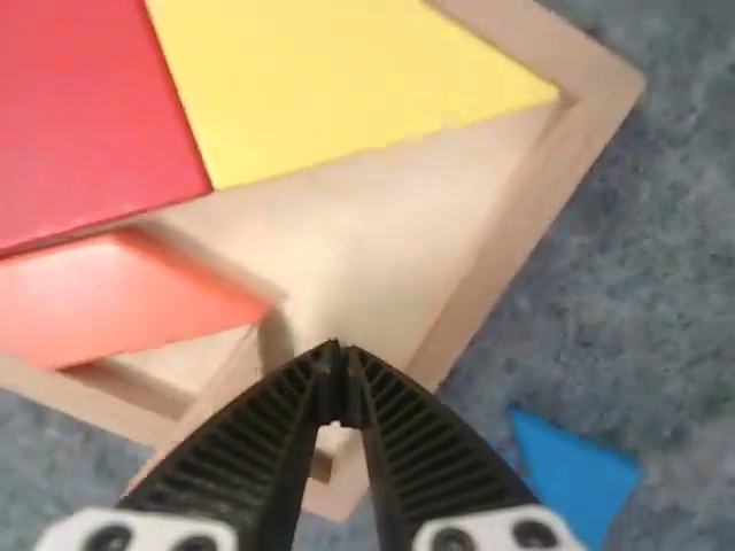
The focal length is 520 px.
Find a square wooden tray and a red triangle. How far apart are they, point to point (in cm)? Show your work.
Square wooden tray: pixel (386, 251), depth ≈ 11.0 cm
Red triangle: pixel (87, 299), depth ≈ 10.5 cm
Gap in the image plane ≈ 6.1 cm
Depth gap = 11.0 - 10.5 = 0.5 cm
Straight-line distance = sqrt(gap in the image plane^2 + depth gap^2) = sqrt(6.1^2 + 0.5^2) = 6.1 cm
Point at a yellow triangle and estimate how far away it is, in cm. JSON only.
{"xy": [292, 85], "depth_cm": 9.4}
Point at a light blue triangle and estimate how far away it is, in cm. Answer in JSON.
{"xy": [586, 481], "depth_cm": 12.5}
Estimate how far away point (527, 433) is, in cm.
12.3
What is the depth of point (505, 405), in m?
0.129
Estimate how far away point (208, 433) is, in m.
0.091
